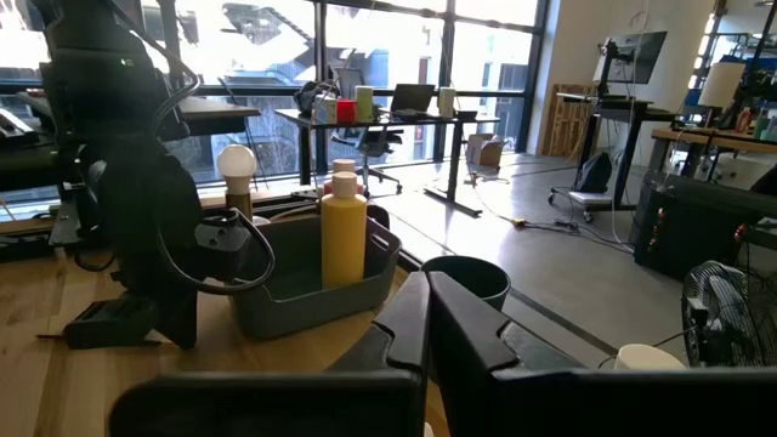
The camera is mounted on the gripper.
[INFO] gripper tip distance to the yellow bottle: 32cm.
